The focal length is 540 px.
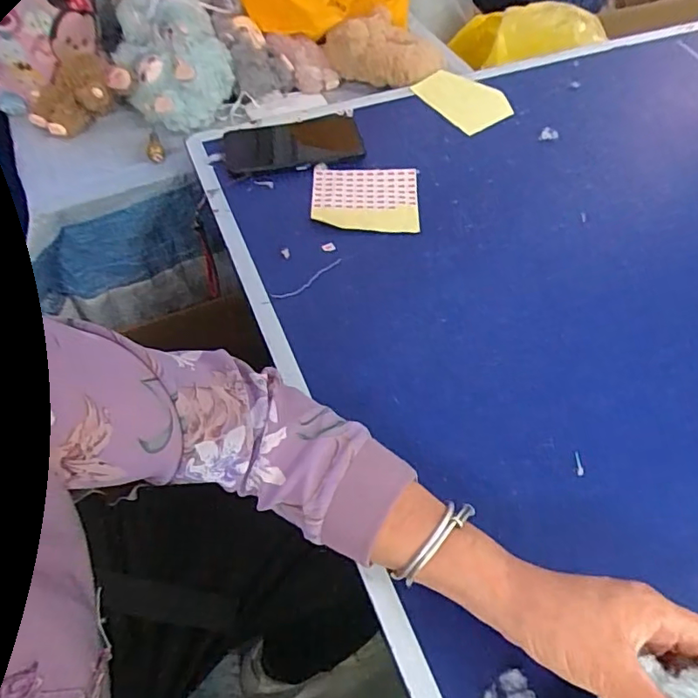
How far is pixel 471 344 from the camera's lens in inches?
20.27

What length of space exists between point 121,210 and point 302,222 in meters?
0.232

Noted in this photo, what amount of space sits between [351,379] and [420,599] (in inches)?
7.47

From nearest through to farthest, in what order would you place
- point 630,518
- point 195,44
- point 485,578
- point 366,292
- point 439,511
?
point 485,578
point 439,511
point 630,518
point 366,292
point 195,44

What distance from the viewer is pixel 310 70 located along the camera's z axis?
71.8cm

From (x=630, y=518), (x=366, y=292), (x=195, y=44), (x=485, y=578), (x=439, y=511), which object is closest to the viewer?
(x=485, y=578)

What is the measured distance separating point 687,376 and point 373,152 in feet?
1.324

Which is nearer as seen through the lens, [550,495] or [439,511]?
[439,511]

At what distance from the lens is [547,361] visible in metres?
0.505

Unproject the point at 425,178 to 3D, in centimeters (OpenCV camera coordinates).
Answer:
(8.8, -19.8, 62.9)

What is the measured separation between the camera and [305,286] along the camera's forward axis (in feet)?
1.760

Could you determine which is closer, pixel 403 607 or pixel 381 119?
pixel 403 607

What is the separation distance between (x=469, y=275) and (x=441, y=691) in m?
0.365

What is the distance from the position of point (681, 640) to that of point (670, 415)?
22.2 cm

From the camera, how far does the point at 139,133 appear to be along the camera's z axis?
67.7 cm

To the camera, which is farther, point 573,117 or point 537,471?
point 573,117

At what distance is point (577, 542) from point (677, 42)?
2.571 ft

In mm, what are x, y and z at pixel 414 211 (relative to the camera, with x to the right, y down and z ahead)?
(73, -152, 600)

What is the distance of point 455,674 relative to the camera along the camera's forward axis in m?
0.366

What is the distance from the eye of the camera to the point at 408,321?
52.7 centimetres

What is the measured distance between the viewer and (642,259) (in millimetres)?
586

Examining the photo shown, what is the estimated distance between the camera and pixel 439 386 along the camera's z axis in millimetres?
490

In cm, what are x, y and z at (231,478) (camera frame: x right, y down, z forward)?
(-8.2, 9.1, 37.9)
